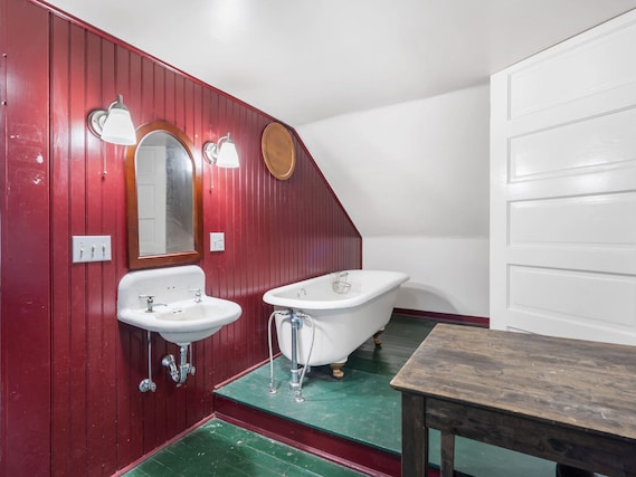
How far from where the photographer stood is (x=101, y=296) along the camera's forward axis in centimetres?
144

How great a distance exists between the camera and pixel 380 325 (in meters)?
2.77

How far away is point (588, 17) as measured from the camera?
1522 mm

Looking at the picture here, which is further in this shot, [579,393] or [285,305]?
[285,305]

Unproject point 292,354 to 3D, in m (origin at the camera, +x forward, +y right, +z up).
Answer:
(2.11, -0.18, -0.79)

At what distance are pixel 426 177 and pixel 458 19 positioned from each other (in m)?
1.59

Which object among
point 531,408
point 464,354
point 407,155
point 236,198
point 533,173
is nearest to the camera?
point 531,408

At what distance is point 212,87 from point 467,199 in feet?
8.04

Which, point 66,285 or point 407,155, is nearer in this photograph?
point 66,285

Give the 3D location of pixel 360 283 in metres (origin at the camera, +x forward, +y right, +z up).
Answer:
(3.43, 0.46, -0.49)

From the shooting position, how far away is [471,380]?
970 millimetres

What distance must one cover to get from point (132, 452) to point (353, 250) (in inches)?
122

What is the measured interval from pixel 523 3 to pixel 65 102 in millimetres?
2065

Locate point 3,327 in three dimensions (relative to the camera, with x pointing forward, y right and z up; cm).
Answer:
(115, -121, -34)

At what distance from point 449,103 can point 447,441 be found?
2.18 metres

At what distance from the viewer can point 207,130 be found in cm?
203

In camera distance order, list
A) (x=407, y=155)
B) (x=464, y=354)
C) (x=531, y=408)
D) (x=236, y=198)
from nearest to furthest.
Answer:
(x=531, y=408) < (x=464, y=354) < (x=236, y=198) < (x=407, y=155)

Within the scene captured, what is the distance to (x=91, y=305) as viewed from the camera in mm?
1405

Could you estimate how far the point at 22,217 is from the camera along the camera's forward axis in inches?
46.9

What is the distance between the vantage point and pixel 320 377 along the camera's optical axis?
228 cm

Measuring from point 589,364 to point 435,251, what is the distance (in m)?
2.80

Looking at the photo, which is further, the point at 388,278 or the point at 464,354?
the point at 388,278

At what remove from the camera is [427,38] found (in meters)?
1.62
